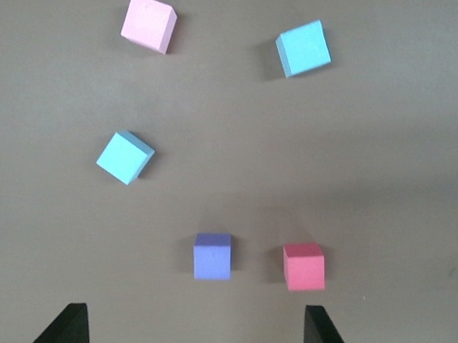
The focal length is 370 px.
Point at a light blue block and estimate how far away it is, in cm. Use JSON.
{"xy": [124, 157], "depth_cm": 57.8}
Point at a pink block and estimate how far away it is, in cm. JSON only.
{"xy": [150, 22], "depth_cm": 53.5}
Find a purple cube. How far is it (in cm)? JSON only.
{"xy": [212, 245], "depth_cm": 61.0}
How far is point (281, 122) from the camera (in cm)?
61.6
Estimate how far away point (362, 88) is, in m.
0.600
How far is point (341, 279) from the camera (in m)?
0.673
